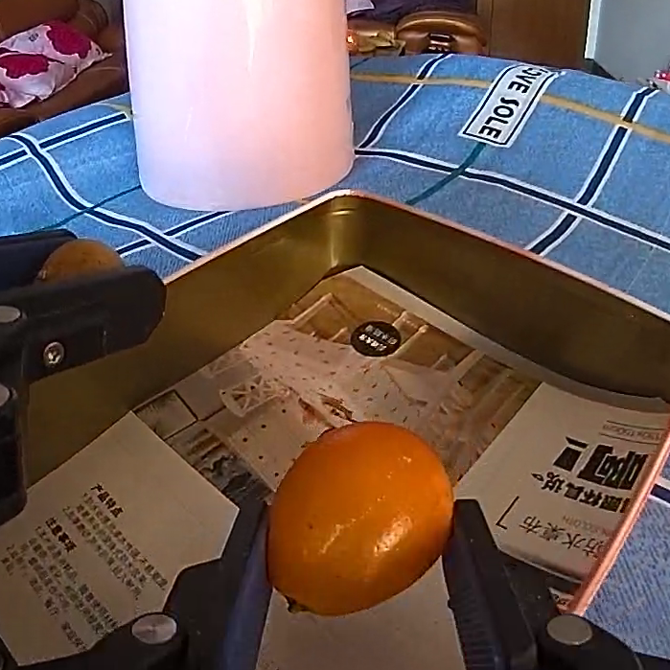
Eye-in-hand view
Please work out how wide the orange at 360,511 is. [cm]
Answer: About 3.4 centimetres.
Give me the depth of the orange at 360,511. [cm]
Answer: About 10.2 centimetres.
